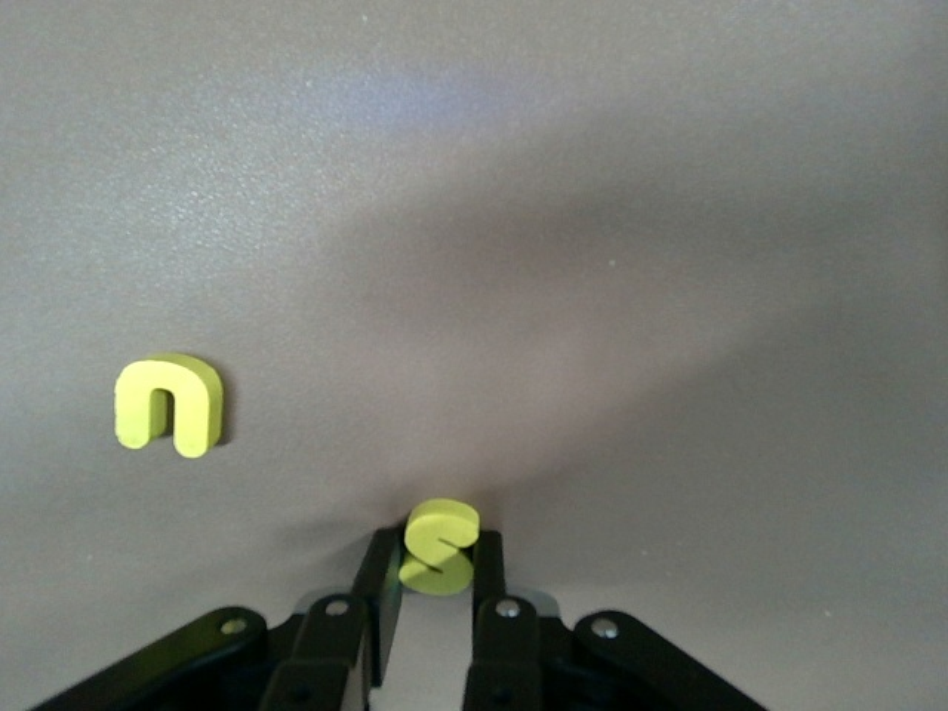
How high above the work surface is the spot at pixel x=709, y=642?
It's 0 mm up.
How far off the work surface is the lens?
It's 140 mm up.
